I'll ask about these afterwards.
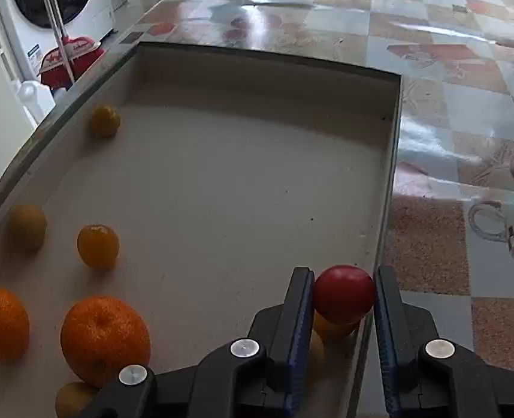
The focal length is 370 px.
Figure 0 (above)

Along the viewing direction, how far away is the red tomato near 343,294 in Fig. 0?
Roughly 0.109 meters from the viewpoint.
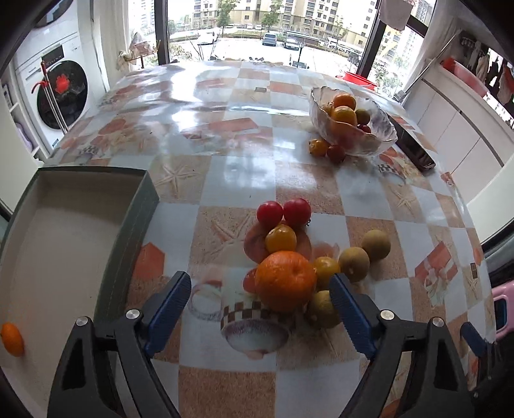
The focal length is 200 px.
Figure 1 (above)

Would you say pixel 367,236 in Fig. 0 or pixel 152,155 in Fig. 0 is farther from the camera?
Probably pixel 152,155 in Fig. 0.
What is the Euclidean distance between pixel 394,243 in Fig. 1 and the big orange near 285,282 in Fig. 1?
Roughly 0.136 meters.
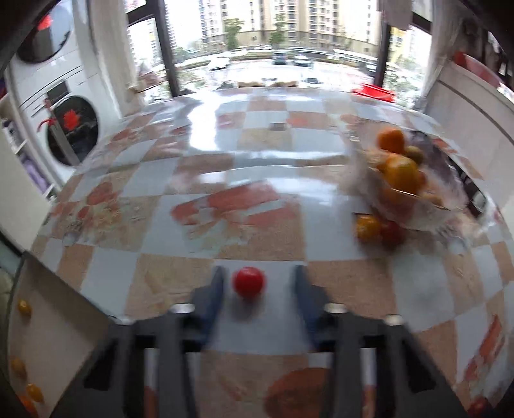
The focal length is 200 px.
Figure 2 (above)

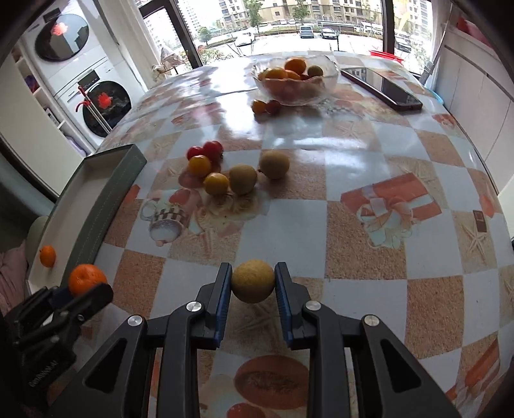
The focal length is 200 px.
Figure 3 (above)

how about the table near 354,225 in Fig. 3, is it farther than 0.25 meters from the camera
nope
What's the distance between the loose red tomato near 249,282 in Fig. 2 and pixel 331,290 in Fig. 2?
Close to 0.055 meters.
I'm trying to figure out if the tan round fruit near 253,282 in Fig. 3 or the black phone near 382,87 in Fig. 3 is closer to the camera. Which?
Looks like the tan round fruit.
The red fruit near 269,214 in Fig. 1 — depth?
Maybe 0.148 meters.
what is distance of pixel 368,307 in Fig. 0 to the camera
0.110 meters or so.
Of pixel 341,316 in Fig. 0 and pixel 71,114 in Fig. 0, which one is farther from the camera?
I'd go with pixel 71,114 in Fig. 0.
